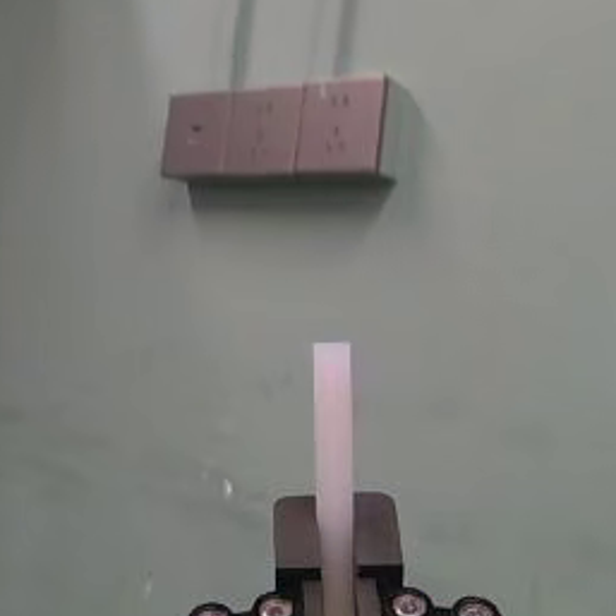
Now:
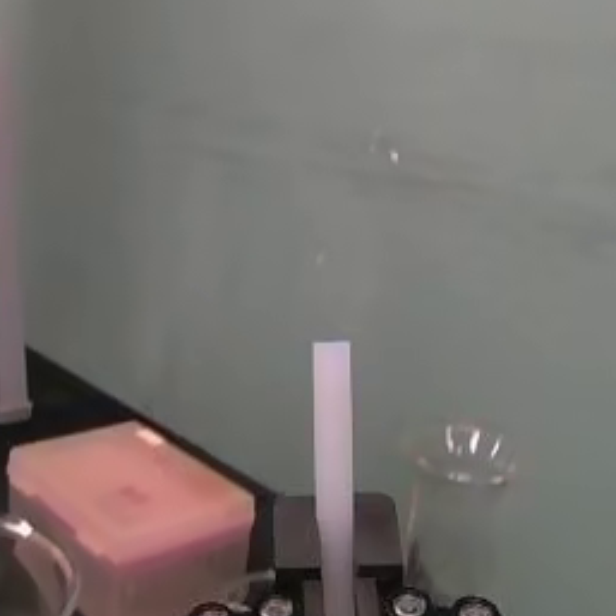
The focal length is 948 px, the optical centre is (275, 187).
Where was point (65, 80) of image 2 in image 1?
out of view
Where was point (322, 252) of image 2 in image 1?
[148, 587]
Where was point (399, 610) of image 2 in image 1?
on the gripper
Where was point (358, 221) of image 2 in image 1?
[187, 555]
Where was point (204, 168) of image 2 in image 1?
[30, 485]
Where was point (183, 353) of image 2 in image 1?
out of view
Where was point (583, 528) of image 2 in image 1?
out of view
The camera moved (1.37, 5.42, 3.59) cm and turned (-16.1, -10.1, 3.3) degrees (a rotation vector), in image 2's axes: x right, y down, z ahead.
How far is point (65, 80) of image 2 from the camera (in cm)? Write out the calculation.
Match in image 1: out of view, so can't triangulate
Depth: about 133.9 cm
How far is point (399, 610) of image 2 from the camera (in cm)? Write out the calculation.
Match in image 1: it moves with the camera, so can't triangulate
Depth: about 14.9 cm
